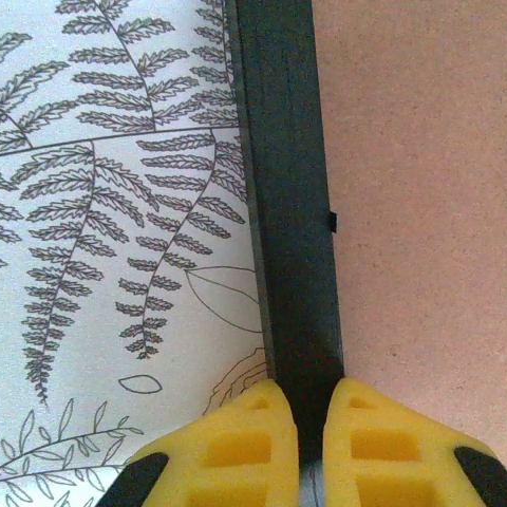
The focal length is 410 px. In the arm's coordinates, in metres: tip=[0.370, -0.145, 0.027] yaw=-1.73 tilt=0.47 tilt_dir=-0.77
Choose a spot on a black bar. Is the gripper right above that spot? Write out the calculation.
Black bar: pixel (271, 32)
Spot straight below the gripper: (309, 403)
Offset right in the picture ≈ -0.007 m
Offset up in the picture ≈ 0.081 m
Picture right, in the arm's axes = (cos(yaw), sin(yaw)) = (cos(-1.73), sin(-1.73)) = (-0.159, -0.987)
Picture up, in the arm's axes = (-sin(yaw), cos(yaw)) = (0.987, -0.159)
Move = offset right × picture right + offset up × picture up = -0.007 × (-0.159, -0.987) + 0.081 × (0.987, -0.159) = (0.081, -0.006) m
Target = tip + move = (0.370, -0.145) + (0.081, -0.006) = (0.451, -0.151) m
Length of the move = √(0.081² + (-0.006)²) = 0.081 m
Lined up (within 0.02 m)? 0.081 ≥ 0.02, so no
